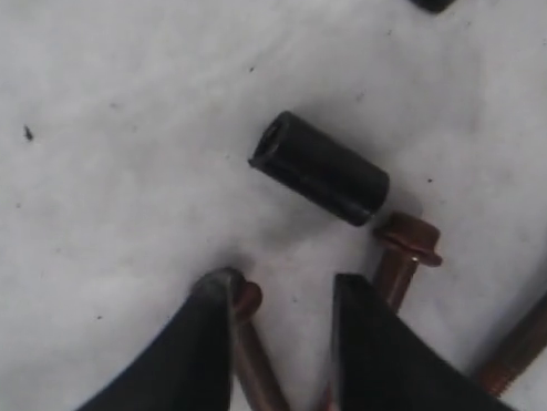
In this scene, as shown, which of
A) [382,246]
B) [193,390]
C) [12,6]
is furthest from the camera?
[382,246]

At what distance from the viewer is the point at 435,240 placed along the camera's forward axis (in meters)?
0.168

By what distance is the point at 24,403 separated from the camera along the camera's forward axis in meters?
0.163

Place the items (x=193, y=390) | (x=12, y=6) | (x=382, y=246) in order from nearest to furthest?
(x=193, y=390) → (x=12, y=6) → (x=382, y=246)

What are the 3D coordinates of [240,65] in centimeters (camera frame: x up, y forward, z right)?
(4.2, 16.1, -1.0)

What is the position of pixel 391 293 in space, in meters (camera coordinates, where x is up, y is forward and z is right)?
(-0.026, 0.169, 0.036)

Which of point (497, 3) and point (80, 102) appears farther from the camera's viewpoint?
point (497, 3)

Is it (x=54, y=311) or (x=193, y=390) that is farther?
(x=54, y=311)

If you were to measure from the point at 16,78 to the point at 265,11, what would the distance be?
7.2cm

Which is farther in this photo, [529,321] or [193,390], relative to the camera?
[529,321]

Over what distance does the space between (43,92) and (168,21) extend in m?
0.040

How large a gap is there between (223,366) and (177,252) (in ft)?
0.221

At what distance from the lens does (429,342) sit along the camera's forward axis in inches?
7.50

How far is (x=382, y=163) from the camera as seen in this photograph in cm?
17.6

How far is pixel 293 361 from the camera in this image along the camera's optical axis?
18.0cm

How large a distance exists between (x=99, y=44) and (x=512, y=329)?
0.519 ft

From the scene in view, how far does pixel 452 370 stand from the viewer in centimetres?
8.1

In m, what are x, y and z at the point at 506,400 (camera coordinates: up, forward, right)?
(-0.069, 0.201, 0.083)

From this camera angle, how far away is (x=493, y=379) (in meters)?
0.182

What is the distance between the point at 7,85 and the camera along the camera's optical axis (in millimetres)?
148

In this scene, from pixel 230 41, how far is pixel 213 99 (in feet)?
0.059

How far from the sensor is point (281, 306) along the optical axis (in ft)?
0.578

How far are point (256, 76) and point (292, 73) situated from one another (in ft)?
0.038
